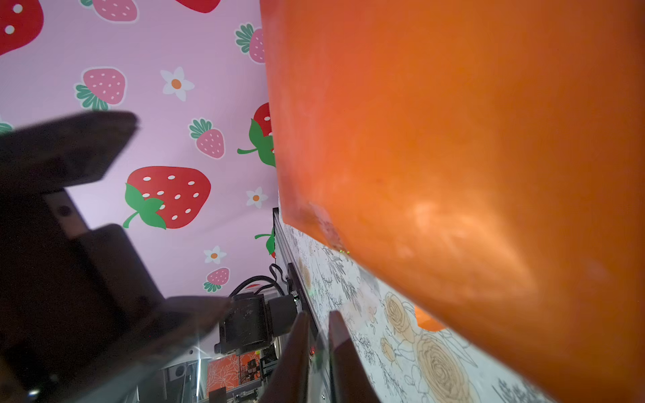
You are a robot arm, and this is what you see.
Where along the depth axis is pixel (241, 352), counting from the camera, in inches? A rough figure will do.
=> 14 in
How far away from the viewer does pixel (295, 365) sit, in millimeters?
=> 66 mm
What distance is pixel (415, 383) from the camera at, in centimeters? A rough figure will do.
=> 16 cm
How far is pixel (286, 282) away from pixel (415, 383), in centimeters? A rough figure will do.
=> 35 cm
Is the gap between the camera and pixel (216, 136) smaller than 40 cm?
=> no
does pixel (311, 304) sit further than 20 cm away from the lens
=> yes
